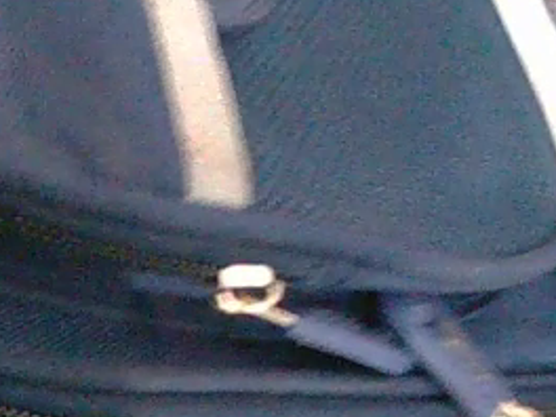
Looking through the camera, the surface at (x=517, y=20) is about 9 inches away.
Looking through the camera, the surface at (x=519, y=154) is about 7 inches away.
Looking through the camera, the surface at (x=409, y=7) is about 7 inches away.
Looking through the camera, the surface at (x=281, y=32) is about 6 inches away.
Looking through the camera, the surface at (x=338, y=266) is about 5 inches away.
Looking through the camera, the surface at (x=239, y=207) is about 5 inches away.
